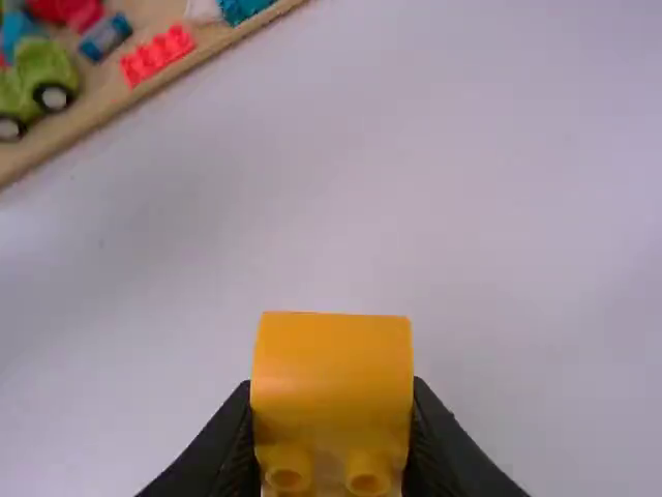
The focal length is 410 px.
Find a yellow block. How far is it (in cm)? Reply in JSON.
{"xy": [332, 385], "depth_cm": 7.9}
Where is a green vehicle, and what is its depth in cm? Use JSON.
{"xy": [39, 85], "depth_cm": 33.1}
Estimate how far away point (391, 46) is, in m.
0.302
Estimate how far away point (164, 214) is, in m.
0.298
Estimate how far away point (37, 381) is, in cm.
27.7
